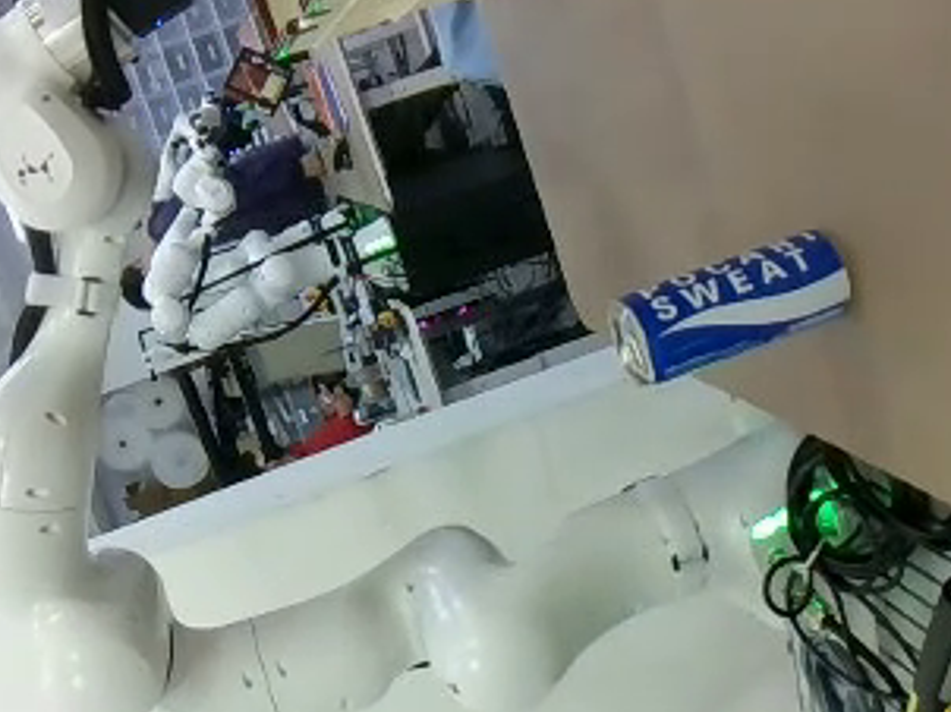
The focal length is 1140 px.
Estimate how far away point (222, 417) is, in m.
5.706
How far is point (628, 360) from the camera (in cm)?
62.5
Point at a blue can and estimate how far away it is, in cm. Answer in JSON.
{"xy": [779, 291], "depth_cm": 59.6}
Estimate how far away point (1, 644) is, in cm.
197.4
